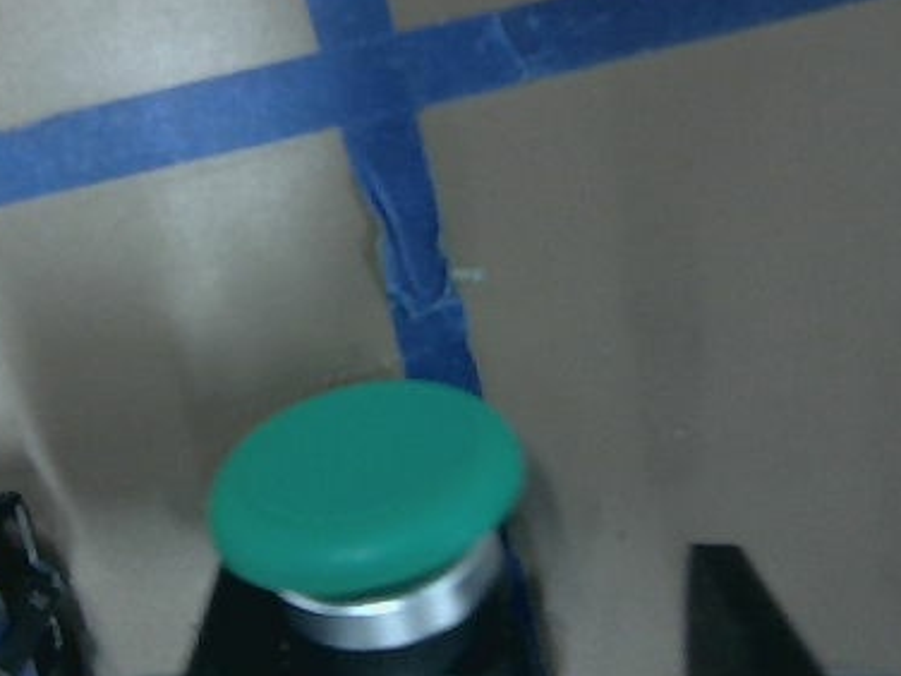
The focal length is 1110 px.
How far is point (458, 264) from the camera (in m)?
0.15
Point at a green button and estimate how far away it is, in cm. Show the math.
Position in the image: (367, 485)
Opposite edges: (217, 539), (517, 439)
Span in pixels = √((517 - 217)² + (539 - 439)²) = 316 px
Physical span ≈ 3.6 cm
Distance = focal length × physical span / span in pixels = 1110 × 3.6 / 316 = 12.6 cm
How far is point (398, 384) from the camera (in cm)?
14.0
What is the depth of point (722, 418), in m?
0.16
